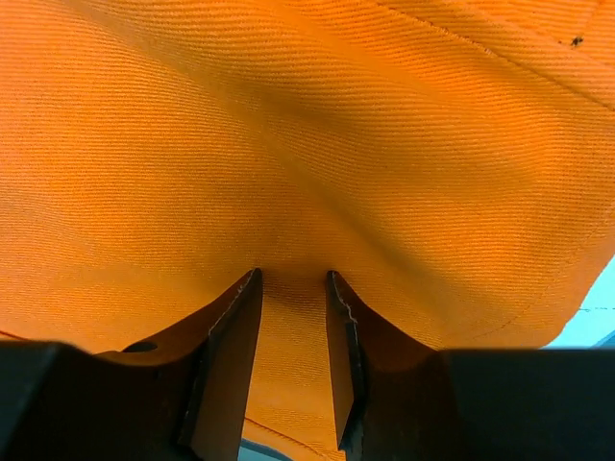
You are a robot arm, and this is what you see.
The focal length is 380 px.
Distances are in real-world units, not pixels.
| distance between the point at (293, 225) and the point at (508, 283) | 77 mm |
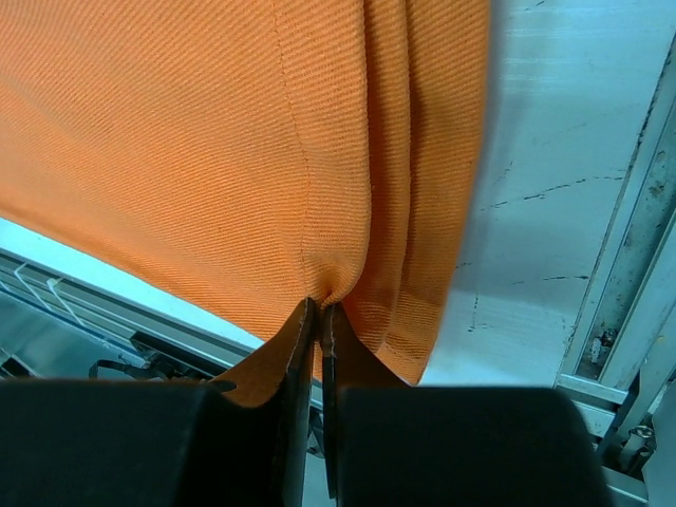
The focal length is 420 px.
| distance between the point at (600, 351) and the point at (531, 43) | 124 mm |
